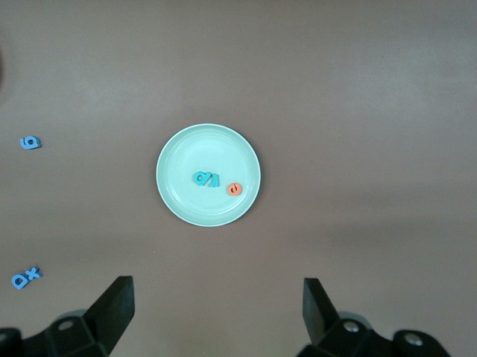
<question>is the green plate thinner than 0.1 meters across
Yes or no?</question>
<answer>No.</answer>
